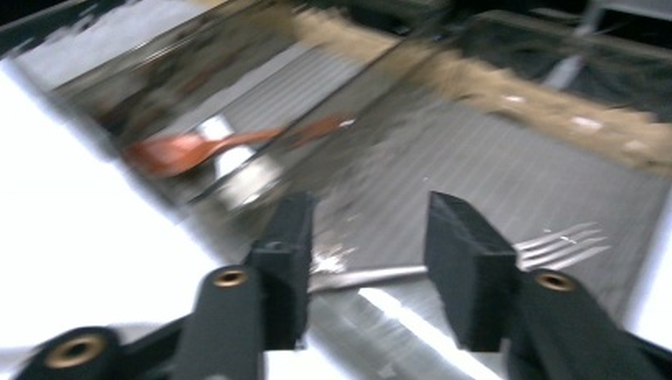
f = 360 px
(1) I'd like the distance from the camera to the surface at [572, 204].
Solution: Approx. 251 mm
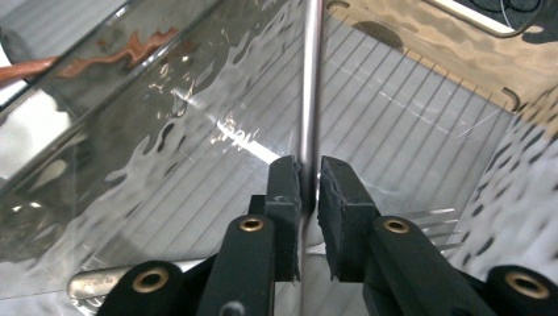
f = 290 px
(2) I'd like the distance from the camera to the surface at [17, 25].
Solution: Approx. 202 mm
